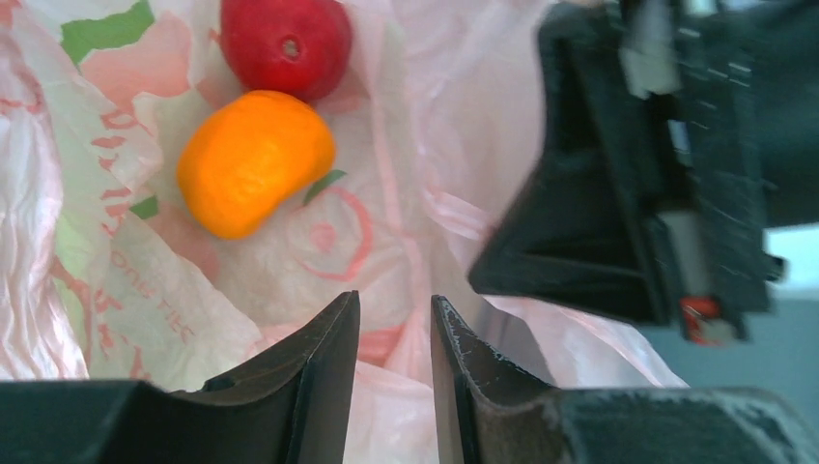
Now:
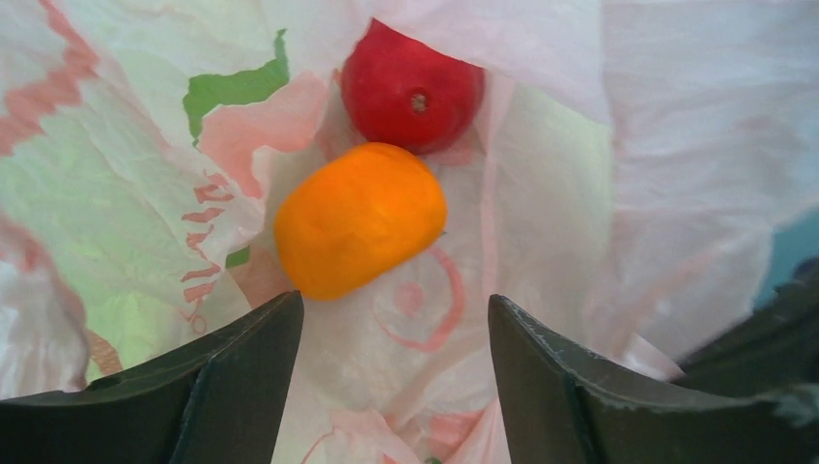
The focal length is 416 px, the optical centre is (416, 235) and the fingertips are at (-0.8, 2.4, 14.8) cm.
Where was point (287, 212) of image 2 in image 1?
[186, 160]
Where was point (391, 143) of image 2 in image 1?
[275, 90]
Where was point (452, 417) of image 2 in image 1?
[378, 333]
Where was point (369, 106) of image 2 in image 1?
[247, 58]
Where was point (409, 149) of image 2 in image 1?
[294, 94]
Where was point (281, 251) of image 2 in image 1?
[187, 197]
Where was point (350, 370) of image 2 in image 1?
[276, 306]
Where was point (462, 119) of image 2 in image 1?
[336, 62]
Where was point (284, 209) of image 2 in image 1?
[183, 157]
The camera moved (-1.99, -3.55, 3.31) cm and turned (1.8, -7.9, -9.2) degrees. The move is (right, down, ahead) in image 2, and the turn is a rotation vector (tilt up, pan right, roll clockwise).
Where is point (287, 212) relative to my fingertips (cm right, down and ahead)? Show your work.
In image 1: (186, 160)
Lens distortion: small
Corrected for the turn = (186, 160) rotated by (-1.8, 7.9, 9.2) degrees = (269, 149)
Parallax in y = 149 - 212 = -63 px
Pixels from centre = 149 - 235 = -86 px
Depth = (focal length * move down - pixels from centre * move ahead) / parallax = (416 * (-3.55) - (-86) * 3.31) / (-63) = (-1476.8 - (-284.66)) / (-63) = -1192.14 / (-63) = 18.9 cm
Right of the camera = (x - centre x) * depth / focal length = (287 - 416) * 18.9 / 416 = -5.9 cm
Down from the camera = (y - centre y) * depth / focal length = (212 - 235) * 18.9 / 416 = -1.0 cm
Offset = (right, down, depth) - fingertips = (-5.9, -1.0, 18.9) - (-0.8, 2.4, 14.8) = (-5.1, -3.4, 4.1) cm
Between the fingers? no
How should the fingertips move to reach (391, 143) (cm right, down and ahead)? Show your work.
In image 1: (275, 90)
Lens distortion: small
Corrected for the turn = (275, 90) rotated by (-1.8, 7.9, 9.2) degrees = (360, 94)
Parallax in y = 94 - 143 = -49 px
Pixels from centre = 94 - 235 = -141 px
Depth = (focal length * move down - pixels from centre * move ahead) / parallax = (416 * (-3.55) - (-141) * 3.31) / (-49) = (-1476.8 - (-466.71)) / (-49) = -1010.09 / (-49) = 20.6 cm
Right of the camera = (x - centre x) * depth / focal length = (391 - 416) * 20.6 / 416 = -1.2 cm
Down from the camera = (y - centre y) * depth / focal length = (143 - 235) * 20.6 / 416 = -4.6 cm
Offset = (right, down, depth) - fingertips = (-1.2, -4.6, 20.6) - (-0.8, 2.4, 14.8) = (-0.4, -7.0, 5.8) cm
Between the fingers? no
